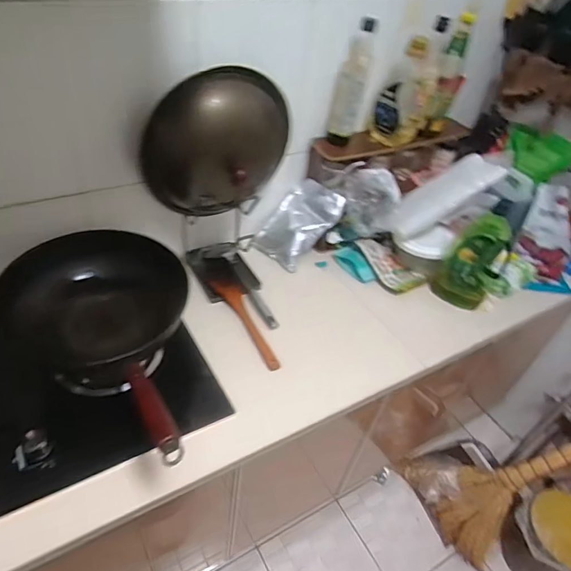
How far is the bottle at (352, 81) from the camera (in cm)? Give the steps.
Edges: (368, 15), (335, 145)
Real span ~ 30.3 cm
Span in pixels = sqrt((368 - 335)**2 + (145 - 15)**2) = 134 px
Focal length ~ 440 px
Distance from the camera = focal length * real span / span in pixels = 440 * 30.3 / 134 = 99.5 cm
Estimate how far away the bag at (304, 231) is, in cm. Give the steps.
Edges: (330, 189), (271, 259)
Real span ~ 23.7 cm
Span in pixels = sqrt((330 - 271)**2 + (259 - 189)**2) = 92 px
Distance from the camera = focal length * real span / span in pixels = 440 * 23.7 / 92 = 113.3 cm
